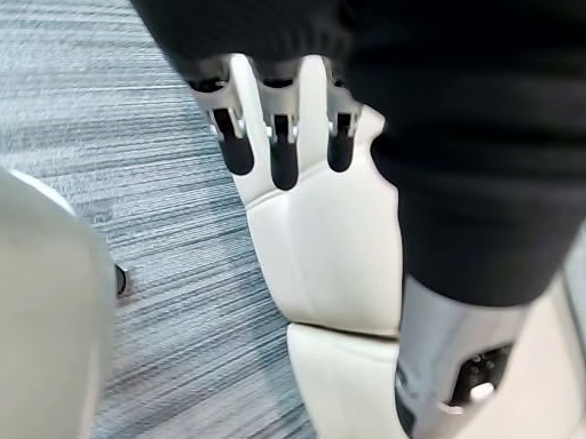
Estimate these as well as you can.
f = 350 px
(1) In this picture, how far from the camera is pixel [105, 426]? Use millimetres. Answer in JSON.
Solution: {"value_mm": 566}
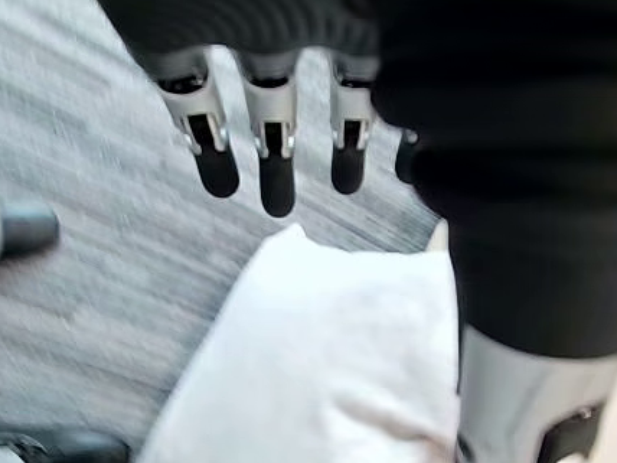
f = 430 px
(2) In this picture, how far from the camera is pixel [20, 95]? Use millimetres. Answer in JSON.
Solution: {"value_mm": 561}
